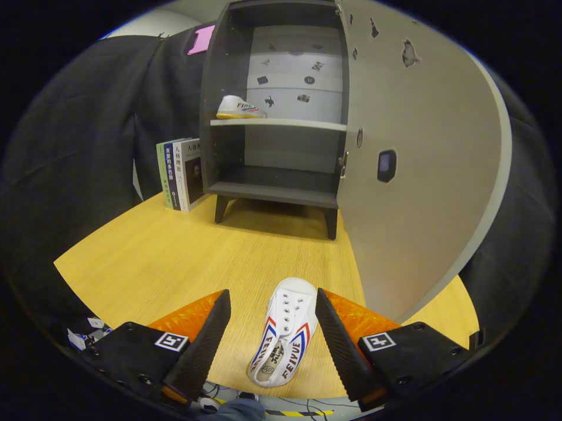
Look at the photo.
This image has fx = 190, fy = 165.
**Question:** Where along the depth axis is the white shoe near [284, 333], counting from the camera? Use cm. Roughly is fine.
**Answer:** 18 centimetres.

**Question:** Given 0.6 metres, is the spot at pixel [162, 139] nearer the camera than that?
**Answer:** No.

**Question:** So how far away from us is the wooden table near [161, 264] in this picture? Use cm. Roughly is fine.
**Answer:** 34 centimetres.

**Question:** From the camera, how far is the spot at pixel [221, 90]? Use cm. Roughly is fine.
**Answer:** 40 centimetres.

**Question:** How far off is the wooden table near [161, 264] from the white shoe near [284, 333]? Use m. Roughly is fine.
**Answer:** 0.31 metres.

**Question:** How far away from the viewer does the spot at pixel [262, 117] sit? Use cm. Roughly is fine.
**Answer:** 51 centimetres.

